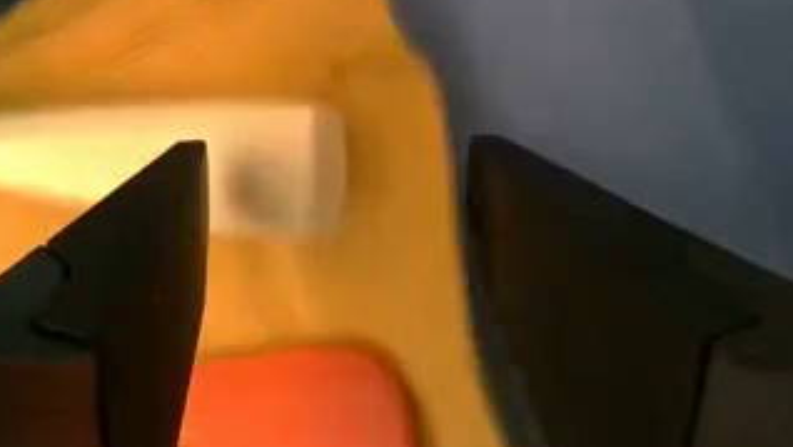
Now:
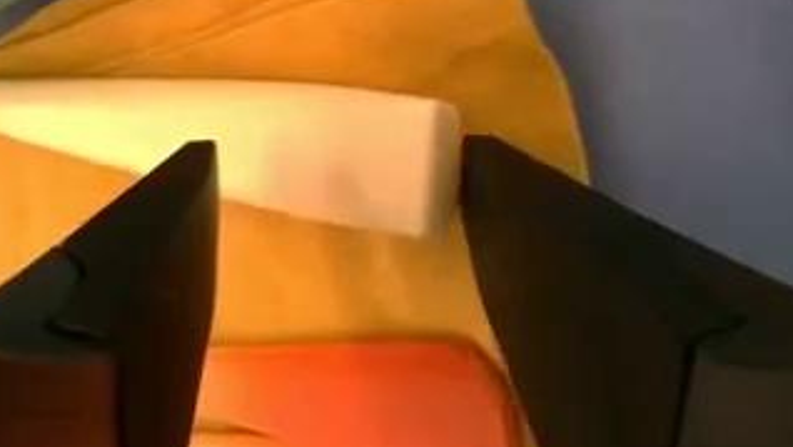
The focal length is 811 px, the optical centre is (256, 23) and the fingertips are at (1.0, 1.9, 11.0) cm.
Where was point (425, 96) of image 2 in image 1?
[311, 105]
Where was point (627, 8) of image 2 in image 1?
[489, 13]
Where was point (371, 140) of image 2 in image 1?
[267, 151]
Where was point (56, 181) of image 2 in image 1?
out of view
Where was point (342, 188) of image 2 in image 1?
[246, 201]
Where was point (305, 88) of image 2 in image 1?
[209, 106]
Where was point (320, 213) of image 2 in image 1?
[228, 226]
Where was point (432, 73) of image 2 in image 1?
[317, 84]
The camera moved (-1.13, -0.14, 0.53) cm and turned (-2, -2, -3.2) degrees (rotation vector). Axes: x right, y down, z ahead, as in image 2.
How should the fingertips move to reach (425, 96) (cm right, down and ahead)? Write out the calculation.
Same point in image 1: (311, 105)
Lens distortion: small
Corrected for the turn = (311, 105) rotated by (2, 2, 3.2) degrees = (335, 80)
Shift in x = 335 - 425 = -90 px
Pixels from centre = 335 - 256 = 79 px
Depth = (focal length * move right - pixels from centre * move ahead) / shift = (811 * (-1.13) - 79 * 0.53) / (-90) = (-916.43 - 41.87) / (-90) = -958.3 / (-90) = 10.6 cm
Right of the camera = (x - centre x) * depth / focal length = (425 - 256) * 10.6 / 811 = 2.2 cm
Down from the camera = (y - centre y) * depth / focal length = (96 - 23) * 10.6 / 811 = 1.0 cm
From the fingertips = (right, down, depth) - fingertips = (2.2, 1.0, 10.6) - (1.0, 1.9, 11.0) = (1.2, -0.9, -0.4) cm
Between the fingers? maybe
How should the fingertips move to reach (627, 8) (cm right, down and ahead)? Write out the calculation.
Same point in image 1: (489, 13)
Lens distortion: small
Corrected for the turn = (489, 13) rotated by (2, 2, 3.2) degrees = (521, -2)
Shift in x = 521 - 627 = -106 px
Pixels from centre = 521 - 256 = 265 px
Depth = (focal length * move right - pixels from centre * move ahead) / shift = (811 * (-1.13) - 265 * 0.53) / (-106) = (-916.43 - 140.45) / (-106) = -1056.88 / (-106) = 10.0 cm
Right of the camera = (x - centre x) * depth / focal length = (627 - 256) * 10.0 / 811 = 4.6 cm
Down from the camera = (y - centre y) * depth / focal length = (8 - 23) * 10.0 / 811 = -0.2 cm
From the fingertips = (right, down, depth) - fingertips = (4.6, -0.2, 10.0) - (1.0, 1.9, 11.0) = (3.6, -2.1, -1.0) cm
Between the fingers? no
